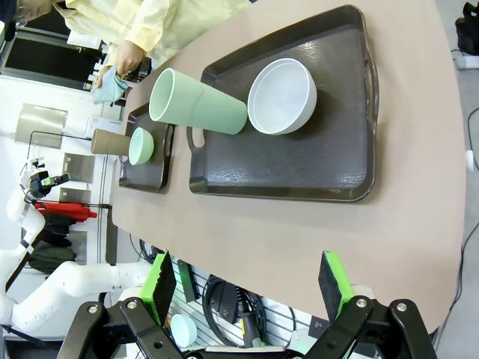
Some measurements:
Holding the camera still, in which sideways direction must the mint green bowl located at (142, 143) be moved to be centred in the image?
=> right
For the mint green bowl located at (142, 143) to reach the sage green tumbler located at (182, 100), which depth direction relative to the camera is needed: farther or closer?
=> closer
Tell me the move, in the camera's own directions (left/right, up/down, forward/back), that brings the mint green bowl located at (142, 143) to where the tan tumbler located at (107, 142) is. In mm, please. Use signs: + is right and down and forward.
=> -156, -23, 80
Can you tell me if the tan tumbler located at (107, 142) is right or left of the sage green tumbler located at (182, 100) in this shot?
=> left
Would the sage green tumbler located at (182, 100) turn out too wide for fingers spreading to 50mm? Yes or no?
=> yes
